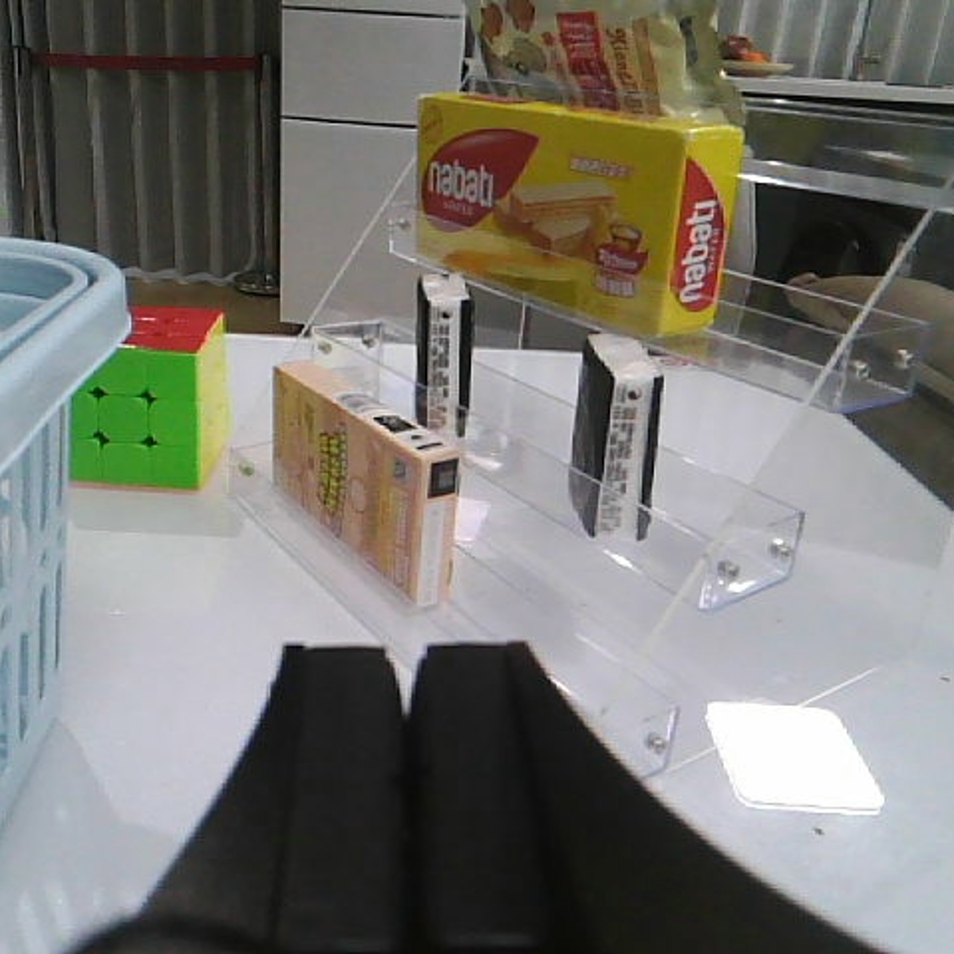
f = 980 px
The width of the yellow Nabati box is 9.1 centimeters.
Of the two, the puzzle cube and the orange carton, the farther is the puzzle cube.
